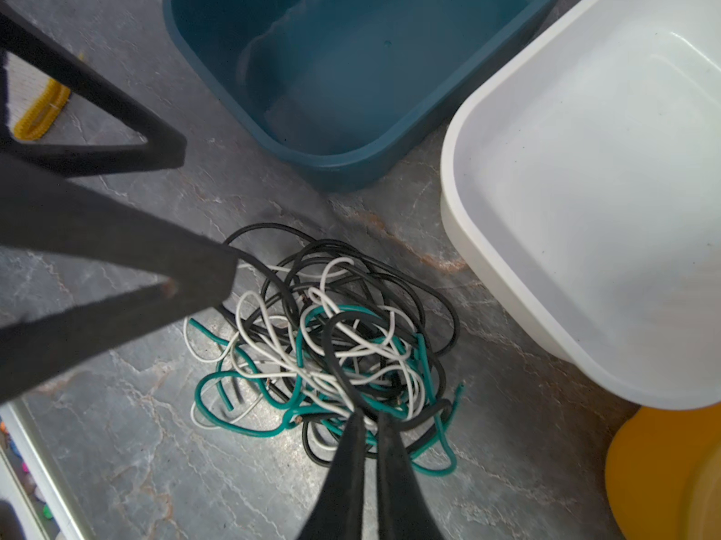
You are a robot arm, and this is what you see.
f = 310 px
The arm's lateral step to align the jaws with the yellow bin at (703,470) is 0.13 metres right.
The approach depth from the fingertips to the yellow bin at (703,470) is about 0.01 metres.
